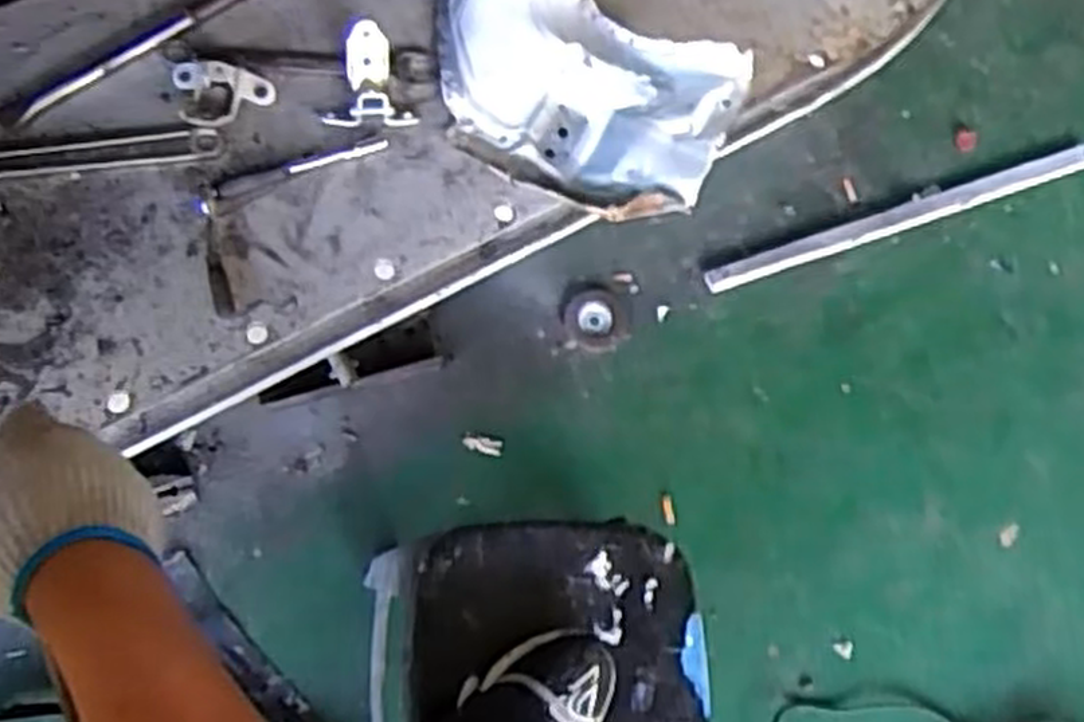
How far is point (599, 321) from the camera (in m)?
1.647
